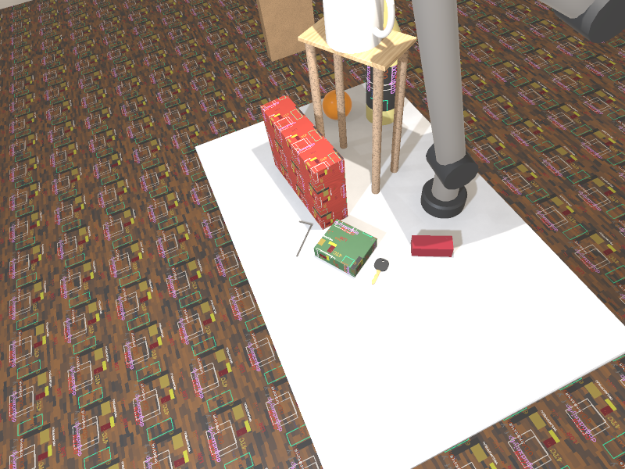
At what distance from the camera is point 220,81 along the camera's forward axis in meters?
2.434

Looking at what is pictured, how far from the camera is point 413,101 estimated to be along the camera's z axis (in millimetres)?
2154

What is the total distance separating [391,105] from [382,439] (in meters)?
0.673

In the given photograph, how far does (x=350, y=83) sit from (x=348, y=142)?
1489 mm

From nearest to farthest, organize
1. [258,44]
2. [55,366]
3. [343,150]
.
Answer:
[343,150] → [55,366] → [258,44]

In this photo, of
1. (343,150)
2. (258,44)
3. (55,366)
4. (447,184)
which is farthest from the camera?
(258,44)

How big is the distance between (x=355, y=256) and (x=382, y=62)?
1.059 ft

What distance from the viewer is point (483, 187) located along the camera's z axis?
83.5 centimetres

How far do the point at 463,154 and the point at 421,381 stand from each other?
37.1 centimetres

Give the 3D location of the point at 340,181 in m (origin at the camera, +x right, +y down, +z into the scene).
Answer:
(0.049, -0.093, 0.737)

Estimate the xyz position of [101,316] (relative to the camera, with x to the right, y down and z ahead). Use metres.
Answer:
(-0.833, 0.322, 1.640)

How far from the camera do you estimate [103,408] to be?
4.708 ft

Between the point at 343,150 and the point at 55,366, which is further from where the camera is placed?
the point at 55,366

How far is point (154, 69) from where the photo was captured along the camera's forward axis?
258.4 centimetres

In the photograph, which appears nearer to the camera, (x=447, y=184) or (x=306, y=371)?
(x=306, y=371)

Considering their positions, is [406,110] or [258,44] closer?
[406,110]

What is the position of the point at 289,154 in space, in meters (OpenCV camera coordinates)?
(-0.043, -0.149, 0.772)

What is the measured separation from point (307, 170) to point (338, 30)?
22.0 cm

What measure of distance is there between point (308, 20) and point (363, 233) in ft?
6.661

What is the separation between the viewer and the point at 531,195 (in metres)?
1.741

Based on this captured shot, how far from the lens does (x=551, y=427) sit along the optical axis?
1257 mm

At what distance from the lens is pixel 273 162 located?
0.940 m

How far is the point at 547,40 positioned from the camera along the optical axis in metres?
2.320
